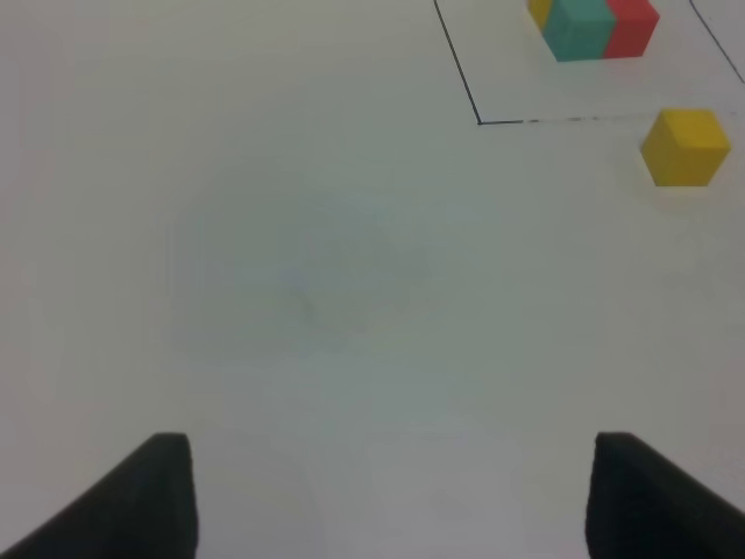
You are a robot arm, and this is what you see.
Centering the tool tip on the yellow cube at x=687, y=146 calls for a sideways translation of 205 millimeters right.
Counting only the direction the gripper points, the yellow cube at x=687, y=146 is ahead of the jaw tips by 372 millimeters.
